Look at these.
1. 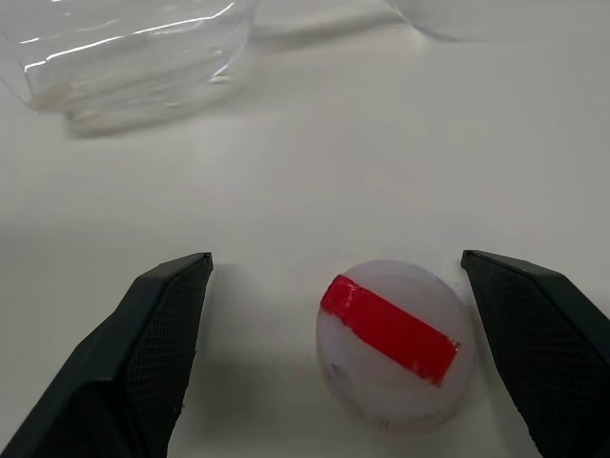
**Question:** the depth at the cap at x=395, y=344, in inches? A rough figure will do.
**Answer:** Close to 3 inches.

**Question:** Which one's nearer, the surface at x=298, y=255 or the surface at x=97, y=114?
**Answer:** The surface at x=298, y=255 is closer.

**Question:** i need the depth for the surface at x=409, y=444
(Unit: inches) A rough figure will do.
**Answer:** I'd say 3 inches.

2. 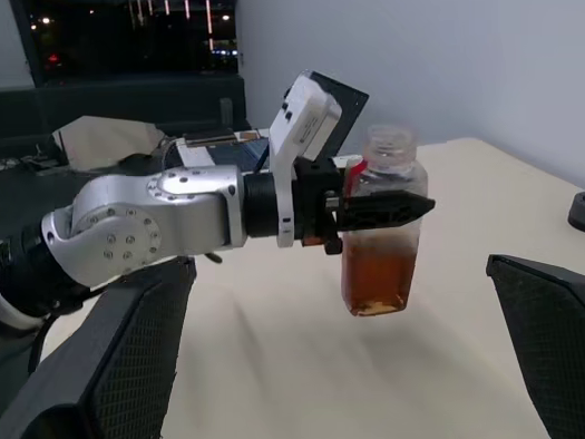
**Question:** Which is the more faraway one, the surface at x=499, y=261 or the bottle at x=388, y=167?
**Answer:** The bottle at x=388, y=167, by depth.

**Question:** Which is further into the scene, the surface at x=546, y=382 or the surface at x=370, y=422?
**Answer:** The surface at x=370, y=422 lies farther out.

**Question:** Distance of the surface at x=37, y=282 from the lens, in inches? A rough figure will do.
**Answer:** Around 11 inches.

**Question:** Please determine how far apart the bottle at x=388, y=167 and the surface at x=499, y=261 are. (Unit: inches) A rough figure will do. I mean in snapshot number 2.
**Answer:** Best guess: 8 inches.

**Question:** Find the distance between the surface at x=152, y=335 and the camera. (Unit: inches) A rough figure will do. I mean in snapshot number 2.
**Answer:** Depth: 3 inches.

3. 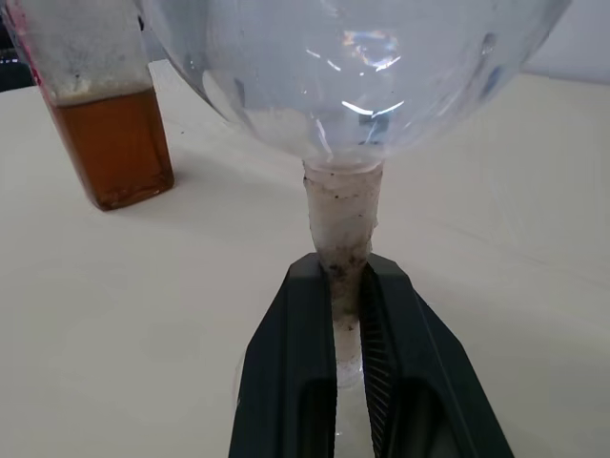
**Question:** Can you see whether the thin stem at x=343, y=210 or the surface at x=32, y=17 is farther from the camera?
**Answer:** Looks like the surface at x=32, y=17.

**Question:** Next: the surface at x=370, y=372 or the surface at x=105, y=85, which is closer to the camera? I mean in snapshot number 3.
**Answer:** It looks like the surface at x=370, y=372 is nearer.

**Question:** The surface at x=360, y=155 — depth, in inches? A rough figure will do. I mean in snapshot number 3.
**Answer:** Its depth is about 3 inches.

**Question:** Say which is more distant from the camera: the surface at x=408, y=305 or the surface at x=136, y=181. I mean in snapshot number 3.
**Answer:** I think the surface at x=136, y=181.

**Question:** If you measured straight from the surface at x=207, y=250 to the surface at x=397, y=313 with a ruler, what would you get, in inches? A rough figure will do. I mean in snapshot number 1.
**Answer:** That's roughly 2 inches.

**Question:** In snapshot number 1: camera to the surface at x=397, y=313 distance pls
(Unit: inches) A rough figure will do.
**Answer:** Close to 3 inches.

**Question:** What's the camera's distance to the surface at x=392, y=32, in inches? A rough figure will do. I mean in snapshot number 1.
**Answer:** About 6 inches.

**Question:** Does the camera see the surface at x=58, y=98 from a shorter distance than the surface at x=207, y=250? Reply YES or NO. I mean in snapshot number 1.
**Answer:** NO

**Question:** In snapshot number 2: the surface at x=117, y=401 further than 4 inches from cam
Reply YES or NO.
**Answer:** NO

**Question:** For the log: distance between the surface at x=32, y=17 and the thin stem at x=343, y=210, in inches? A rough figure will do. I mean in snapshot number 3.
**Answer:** Roughly 8 inches in a straight line.

